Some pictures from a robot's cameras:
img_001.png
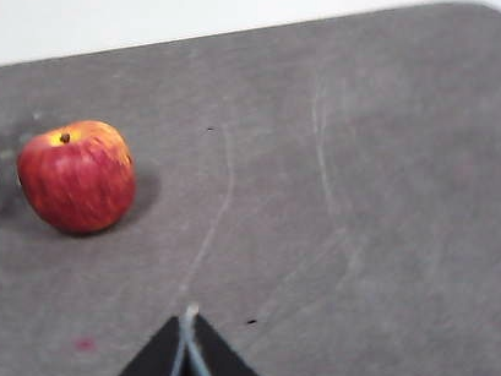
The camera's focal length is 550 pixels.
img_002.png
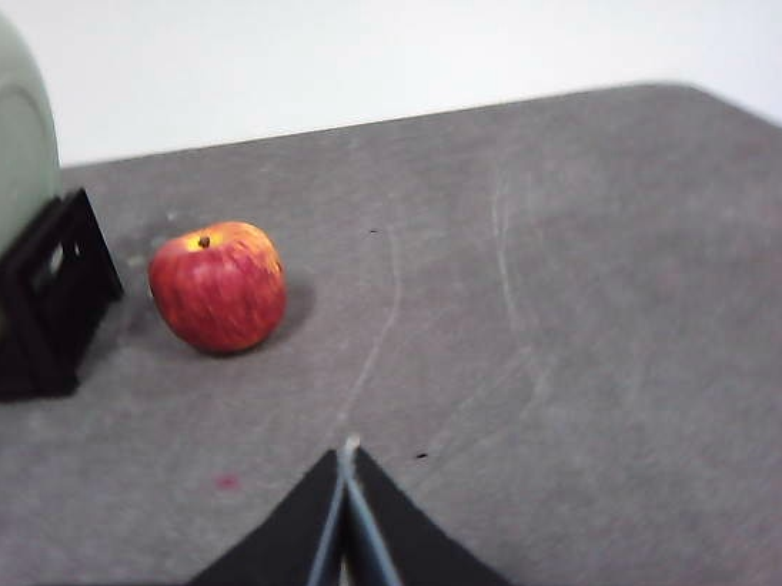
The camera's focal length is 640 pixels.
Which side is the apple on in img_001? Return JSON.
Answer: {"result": "left"}
